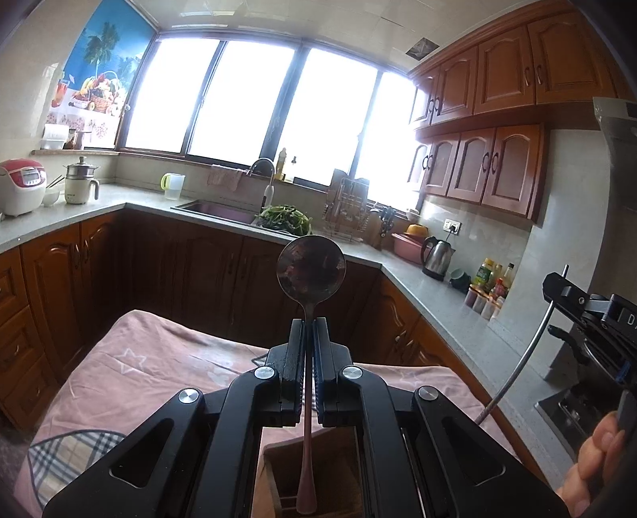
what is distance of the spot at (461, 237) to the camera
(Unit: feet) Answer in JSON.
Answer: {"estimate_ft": 4.6}
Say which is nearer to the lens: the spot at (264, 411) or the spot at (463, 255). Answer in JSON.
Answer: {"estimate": "spot at (264, 411)"}
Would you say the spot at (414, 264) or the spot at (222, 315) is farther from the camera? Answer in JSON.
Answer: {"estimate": "spot at (414, 264)"}
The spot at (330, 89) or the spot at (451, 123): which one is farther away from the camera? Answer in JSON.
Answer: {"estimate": "spot at (330, 89)"}
